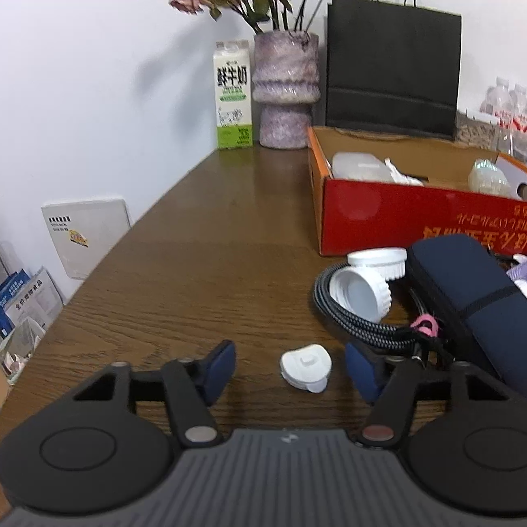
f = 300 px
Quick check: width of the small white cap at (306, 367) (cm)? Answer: 3.0 centimetres
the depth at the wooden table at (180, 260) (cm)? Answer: 26.3 centimetres
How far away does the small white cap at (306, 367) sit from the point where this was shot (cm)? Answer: 16.2 centimetres
